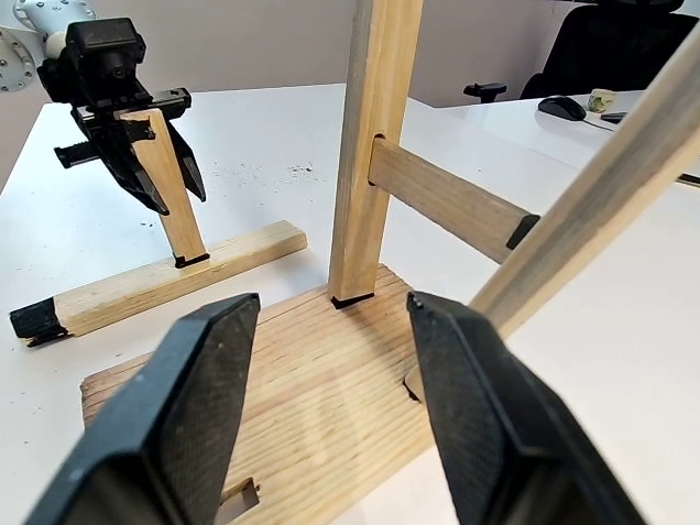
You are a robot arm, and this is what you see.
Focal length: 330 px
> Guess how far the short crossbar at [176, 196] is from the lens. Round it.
Approximately 10 in.
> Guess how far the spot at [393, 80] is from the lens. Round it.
Approximately 8 in.
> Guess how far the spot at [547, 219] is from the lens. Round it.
Approximately 5 in.
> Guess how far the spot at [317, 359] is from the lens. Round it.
Approximately 8 in.
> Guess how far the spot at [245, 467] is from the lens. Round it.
Approximately 6 in.
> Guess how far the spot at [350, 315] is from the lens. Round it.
Approximately 10 in.
